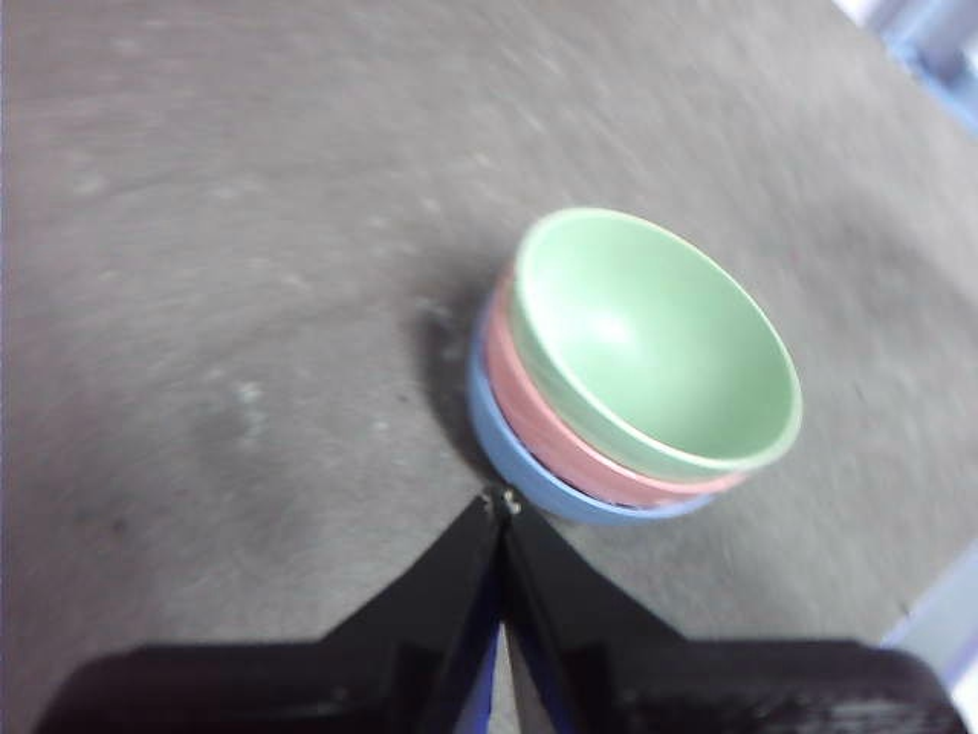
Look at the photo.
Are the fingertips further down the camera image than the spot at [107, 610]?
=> nope
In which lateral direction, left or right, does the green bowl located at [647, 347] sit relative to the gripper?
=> right
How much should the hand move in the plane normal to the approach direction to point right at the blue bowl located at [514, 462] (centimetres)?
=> right by 0.5 centimetres, then down by 8.4 centimetres
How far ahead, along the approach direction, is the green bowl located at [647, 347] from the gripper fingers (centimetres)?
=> 28.3 centimetres
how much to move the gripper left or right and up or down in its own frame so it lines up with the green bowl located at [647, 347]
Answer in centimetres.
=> right by 8.5 centimetres, then down by 6.1 centimetres
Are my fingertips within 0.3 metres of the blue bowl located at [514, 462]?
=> yep
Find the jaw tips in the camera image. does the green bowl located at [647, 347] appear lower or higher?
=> higher
